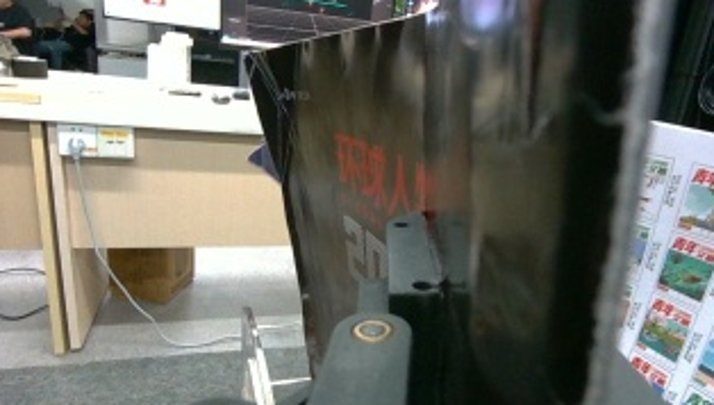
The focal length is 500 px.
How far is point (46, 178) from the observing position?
1.305 metres

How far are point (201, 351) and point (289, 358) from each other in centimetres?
26.9

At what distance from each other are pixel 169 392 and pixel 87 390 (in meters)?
0.206

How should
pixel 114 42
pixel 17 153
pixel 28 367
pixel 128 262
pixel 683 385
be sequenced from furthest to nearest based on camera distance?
pixel 114 42, pixel 128 262, pixel 28 367, pixel 17 153, pixel 683 385

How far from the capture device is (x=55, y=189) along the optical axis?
132.4cm

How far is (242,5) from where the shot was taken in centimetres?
165.6

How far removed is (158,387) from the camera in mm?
1366

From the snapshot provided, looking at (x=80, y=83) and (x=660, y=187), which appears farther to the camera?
(x=80, y=83)

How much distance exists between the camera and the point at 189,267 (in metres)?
1.941

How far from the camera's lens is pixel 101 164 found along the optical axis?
1.334 metres

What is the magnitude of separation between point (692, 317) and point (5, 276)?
7.097ft

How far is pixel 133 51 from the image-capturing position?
3798 millimetres

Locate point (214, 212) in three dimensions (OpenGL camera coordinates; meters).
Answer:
(-0.405, -0.031, -1.458)

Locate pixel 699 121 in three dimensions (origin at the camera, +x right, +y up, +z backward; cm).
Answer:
(91.4, 21.6, -124.3)

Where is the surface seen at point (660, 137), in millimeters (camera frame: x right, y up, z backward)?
(155, 33, -239)

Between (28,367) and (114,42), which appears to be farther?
(114,42)

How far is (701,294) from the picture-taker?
0.231 metres

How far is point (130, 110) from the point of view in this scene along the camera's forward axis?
1.301 m

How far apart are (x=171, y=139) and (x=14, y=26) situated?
136.13 inches

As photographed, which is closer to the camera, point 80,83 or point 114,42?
point 80,83

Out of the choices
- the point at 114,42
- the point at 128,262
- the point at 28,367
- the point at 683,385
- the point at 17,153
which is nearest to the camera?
the point at 683,385

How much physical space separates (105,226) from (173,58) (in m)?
0.565

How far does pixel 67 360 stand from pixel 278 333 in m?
0.604
